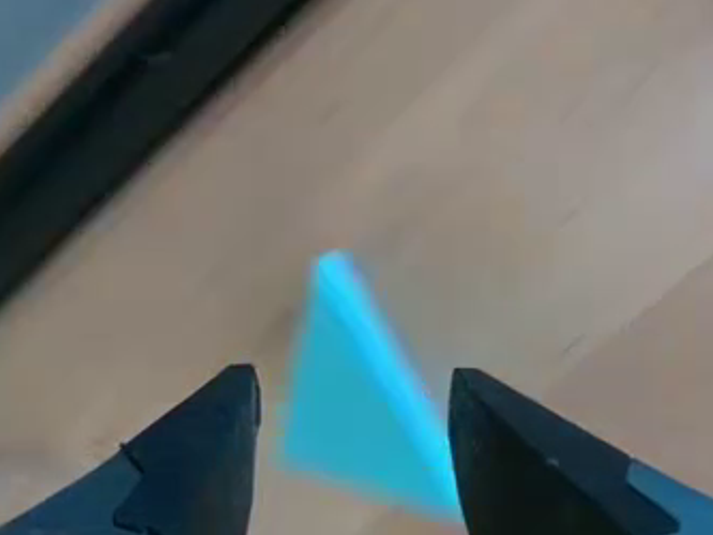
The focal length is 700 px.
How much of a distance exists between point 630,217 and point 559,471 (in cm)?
9.0

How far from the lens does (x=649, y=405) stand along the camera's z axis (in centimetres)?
15.1

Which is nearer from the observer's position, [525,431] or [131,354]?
[525,431]

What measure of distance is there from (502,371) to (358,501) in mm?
44

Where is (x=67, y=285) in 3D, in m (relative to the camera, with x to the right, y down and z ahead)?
(-0.069, 0.004, 0.159)

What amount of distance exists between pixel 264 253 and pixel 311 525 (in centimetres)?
6.4

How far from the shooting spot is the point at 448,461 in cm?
14.8

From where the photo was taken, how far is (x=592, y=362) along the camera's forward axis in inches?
5.95

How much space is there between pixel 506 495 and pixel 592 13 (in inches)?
4.12

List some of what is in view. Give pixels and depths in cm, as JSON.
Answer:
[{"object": "bright blue wedge block", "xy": [354, 403], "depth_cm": 15.0}]

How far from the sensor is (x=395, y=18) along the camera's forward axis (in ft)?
0.49

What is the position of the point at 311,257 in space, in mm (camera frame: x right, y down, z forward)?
(-10, -2, 154)

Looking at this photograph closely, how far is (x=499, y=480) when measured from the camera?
0.09m

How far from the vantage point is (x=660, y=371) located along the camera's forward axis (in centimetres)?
15.0

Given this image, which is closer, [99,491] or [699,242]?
[99,491]

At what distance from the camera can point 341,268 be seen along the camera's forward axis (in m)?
0.15

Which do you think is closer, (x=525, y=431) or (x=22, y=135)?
(x=525, y=431)

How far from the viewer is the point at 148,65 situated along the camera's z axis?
0.464 ft
